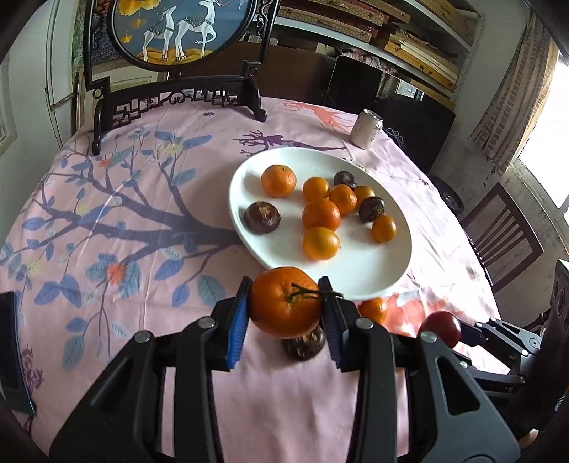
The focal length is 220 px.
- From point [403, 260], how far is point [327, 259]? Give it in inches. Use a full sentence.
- The real-world distance between point [403, 260] and point [327, 259] is approximately 4.2 inches.
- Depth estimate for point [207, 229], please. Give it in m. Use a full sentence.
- The distance from the camera to point [207, 229] is 0.245 metres.
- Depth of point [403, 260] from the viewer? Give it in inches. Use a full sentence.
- From where the picture was taken, point [403, 260] is about 9.8 inches away.
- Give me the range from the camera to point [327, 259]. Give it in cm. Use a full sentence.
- Point [327, 259] has a depth from the camera of 23.5 centimetres.
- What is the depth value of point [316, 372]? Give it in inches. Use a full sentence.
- In camera coordinates, point [316, 372] has a depth of 6.7 inches.
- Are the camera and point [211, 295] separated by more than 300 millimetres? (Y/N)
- N
